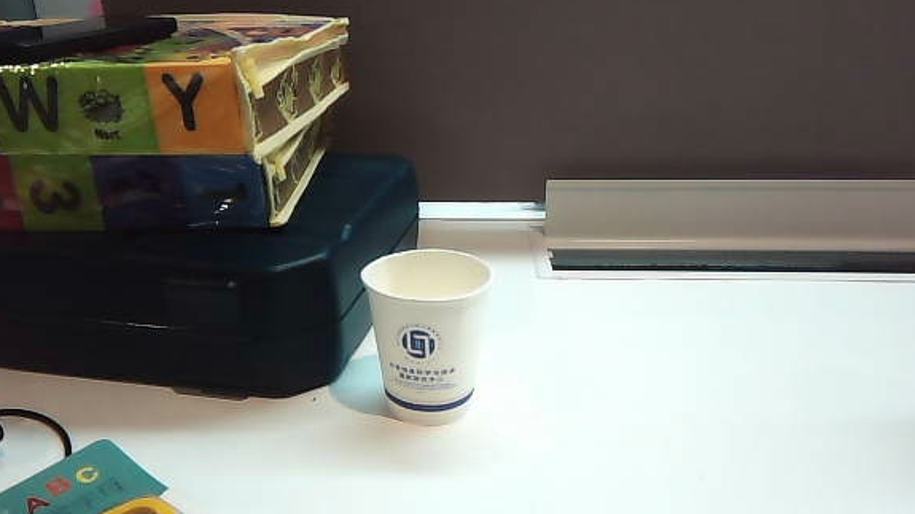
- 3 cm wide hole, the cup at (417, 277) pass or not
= Nope.
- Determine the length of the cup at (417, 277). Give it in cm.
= 10.3
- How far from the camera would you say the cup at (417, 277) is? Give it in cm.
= 43.4
